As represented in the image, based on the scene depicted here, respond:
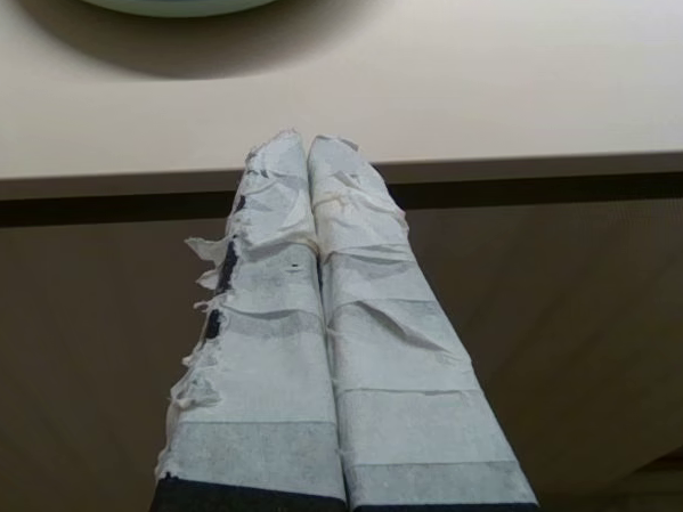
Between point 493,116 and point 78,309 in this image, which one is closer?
point 493,116

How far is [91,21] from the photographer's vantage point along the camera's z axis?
0.291 m

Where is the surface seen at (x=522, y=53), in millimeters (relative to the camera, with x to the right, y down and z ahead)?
(72, -82, 304)

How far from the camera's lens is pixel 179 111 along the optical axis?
27.7 cm

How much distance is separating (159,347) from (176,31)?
0.185 meters

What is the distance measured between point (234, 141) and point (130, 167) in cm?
4.0

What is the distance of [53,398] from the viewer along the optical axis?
469 millimetres

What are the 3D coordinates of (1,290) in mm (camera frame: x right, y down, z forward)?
(-158, 16, 328)

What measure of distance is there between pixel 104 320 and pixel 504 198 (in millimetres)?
202

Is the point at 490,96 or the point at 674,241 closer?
the point at 490,96

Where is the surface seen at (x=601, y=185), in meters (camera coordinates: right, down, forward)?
(0.103, -0.029, 0.313)

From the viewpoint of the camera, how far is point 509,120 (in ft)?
0.952

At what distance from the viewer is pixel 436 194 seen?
1.000 feet

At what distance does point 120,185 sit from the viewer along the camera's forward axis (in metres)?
0.266

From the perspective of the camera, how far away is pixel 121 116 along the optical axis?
274 millimetres

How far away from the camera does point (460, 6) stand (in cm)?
31.1

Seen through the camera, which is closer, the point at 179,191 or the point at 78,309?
the point at 179,191

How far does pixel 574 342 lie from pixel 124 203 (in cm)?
30.1

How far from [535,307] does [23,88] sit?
0.280 metres

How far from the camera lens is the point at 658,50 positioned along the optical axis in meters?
0.311

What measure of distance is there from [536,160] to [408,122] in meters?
0.049
